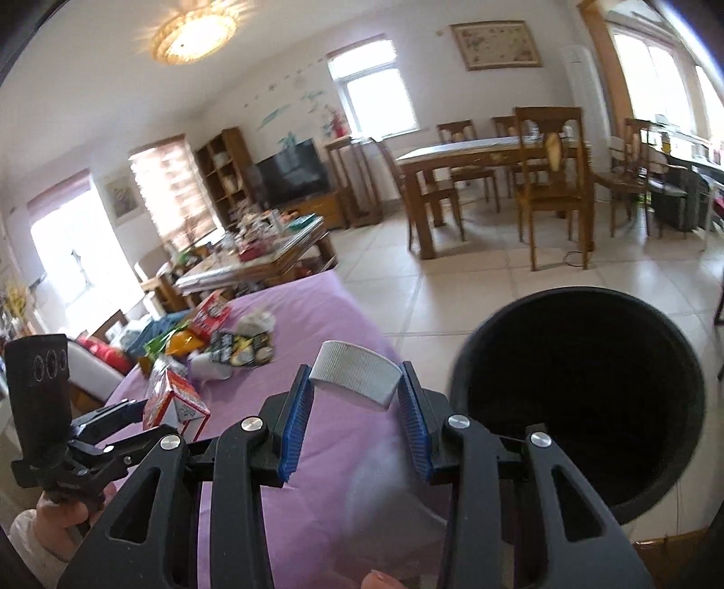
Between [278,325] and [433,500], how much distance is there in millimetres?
325

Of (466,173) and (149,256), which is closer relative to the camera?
(466,173)

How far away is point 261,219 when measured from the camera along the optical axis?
2.29m

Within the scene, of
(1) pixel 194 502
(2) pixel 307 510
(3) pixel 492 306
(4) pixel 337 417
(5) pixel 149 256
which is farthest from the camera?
(5) pixel 149 256

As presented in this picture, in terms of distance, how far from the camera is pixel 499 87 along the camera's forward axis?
2053 millimetres

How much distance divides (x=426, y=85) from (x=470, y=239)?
6.485 ft

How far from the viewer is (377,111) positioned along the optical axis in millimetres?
2799

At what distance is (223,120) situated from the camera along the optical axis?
3.33 metres

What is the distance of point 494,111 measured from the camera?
2.26m

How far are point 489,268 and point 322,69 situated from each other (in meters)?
3.15

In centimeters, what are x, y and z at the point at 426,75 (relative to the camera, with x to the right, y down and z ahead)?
(80.0, -256.9, 229.1)

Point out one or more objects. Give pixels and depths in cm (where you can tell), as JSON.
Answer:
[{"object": "battery card", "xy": [242, 351], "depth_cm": 35.6}, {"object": "carton", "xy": [177, 406]}, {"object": "black trash bin", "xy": [584, 399], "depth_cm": 26.2}, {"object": "white ribbed cap", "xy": [355, 374], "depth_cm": 10.2}]

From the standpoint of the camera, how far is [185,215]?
11.202 ft

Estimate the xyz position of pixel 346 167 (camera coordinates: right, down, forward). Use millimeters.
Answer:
(-105, -1631, 3075)

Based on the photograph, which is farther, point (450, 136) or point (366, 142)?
point (366, 142)

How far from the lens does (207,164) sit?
3.52 metres

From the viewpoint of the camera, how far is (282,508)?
0.17 m

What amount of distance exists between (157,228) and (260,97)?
233.0cm
